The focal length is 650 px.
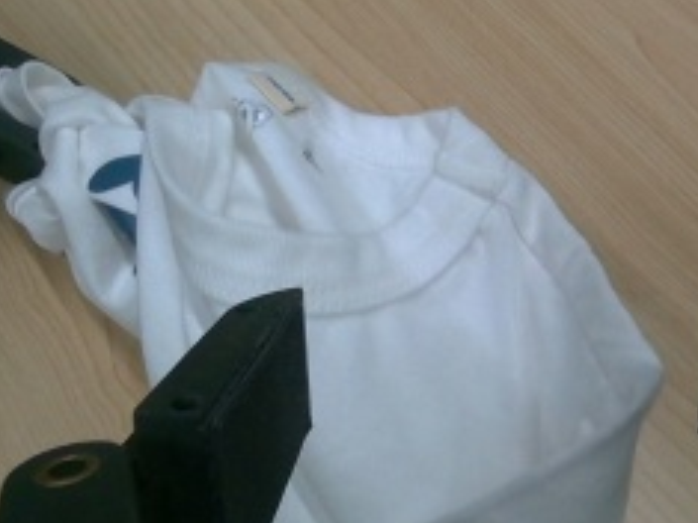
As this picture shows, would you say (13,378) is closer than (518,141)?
Yes

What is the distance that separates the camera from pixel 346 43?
0.271 metres

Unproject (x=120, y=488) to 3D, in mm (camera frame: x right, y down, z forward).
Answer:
(-21, 22, 64)

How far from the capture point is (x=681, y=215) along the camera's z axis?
0.723ft

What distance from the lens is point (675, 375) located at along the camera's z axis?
0.193 meters

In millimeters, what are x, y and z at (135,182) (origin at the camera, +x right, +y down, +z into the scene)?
(-59, -22, 194)

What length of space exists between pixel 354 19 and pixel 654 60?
126 millimetres

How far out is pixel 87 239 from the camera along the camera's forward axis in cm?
19.8

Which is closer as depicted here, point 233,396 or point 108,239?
point 233,396

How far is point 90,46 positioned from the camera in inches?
10.97

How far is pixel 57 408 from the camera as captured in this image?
0.208 metres

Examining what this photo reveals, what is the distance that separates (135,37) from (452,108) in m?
0.132

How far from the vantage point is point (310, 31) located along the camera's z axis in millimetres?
275

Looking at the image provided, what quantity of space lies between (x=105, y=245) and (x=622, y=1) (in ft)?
0.757

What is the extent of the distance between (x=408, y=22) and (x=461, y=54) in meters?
0.028

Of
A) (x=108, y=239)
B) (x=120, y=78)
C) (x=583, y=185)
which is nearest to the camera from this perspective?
(x=108, y=239)

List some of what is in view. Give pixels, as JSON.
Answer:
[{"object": "ribbed collar", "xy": [346, 268]}]

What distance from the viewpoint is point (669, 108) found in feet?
0.798
